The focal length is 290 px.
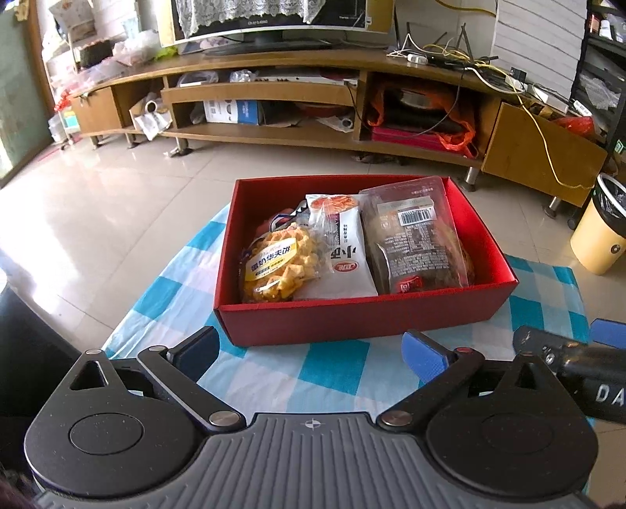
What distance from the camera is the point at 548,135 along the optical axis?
56.8 centimetres

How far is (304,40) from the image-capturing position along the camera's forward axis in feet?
2.789

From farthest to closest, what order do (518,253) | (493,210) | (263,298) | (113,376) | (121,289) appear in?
(493,210) → (518,253) → (121,289) → (263,298) → (113,376)

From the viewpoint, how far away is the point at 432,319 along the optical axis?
26.1 cm

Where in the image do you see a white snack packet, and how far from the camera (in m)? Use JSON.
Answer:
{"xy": [346, 255], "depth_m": 0.264}

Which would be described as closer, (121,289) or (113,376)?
(113,376)

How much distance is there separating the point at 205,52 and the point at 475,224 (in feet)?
3.948

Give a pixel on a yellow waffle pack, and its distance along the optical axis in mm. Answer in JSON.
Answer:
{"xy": [280, 260], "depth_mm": 247}

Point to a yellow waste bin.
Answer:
(601, 227)

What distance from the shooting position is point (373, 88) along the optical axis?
736 mm

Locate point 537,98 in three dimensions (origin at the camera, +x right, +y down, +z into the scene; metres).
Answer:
(0.717, -0.528, 0.609)

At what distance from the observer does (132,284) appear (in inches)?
25.69

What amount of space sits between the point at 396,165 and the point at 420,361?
0.979 m

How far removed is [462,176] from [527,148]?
1.026 feet

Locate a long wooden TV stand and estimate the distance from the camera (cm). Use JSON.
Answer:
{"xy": [313, 129], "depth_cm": 91.3}

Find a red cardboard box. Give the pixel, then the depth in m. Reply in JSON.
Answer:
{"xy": [352, 317], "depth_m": 0.241}

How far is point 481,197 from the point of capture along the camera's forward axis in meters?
0.875

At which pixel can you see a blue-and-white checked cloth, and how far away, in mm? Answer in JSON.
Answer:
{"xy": [333, 368], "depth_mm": 256}

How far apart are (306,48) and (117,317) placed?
98.4 cm

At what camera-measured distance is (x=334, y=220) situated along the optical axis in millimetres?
287

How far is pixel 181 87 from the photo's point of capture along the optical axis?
80.6 cm

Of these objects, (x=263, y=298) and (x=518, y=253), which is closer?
(x=263, y=298)

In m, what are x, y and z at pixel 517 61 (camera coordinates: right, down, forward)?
(0.770, -0.761, 0.687)
